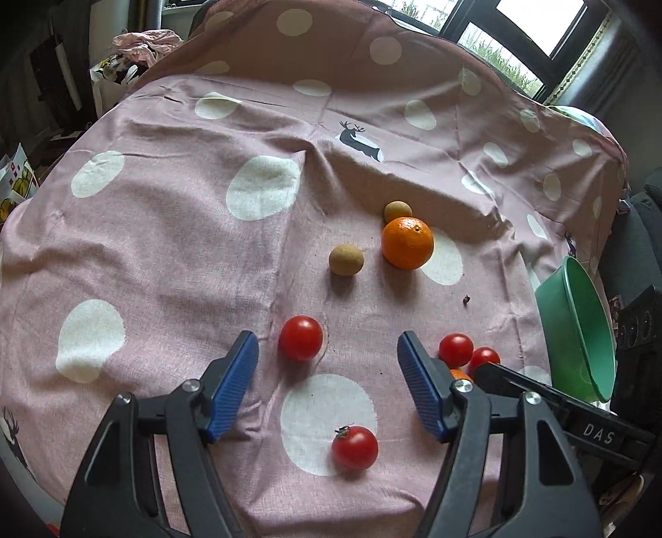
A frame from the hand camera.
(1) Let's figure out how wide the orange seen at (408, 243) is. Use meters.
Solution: Around 0.043 m across.
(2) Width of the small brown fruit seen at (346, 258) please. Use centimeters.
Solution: 2.6 cm, roughly.
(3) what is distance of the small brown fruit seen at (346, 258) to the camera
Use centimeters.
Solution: Close to 18.4 cm.
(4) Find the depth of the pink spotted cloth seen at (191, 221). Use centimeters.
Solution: Somewhere near 17.2 cm.
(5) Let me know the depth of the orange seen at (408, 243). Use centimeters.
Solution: Looks like 19.3 cm.
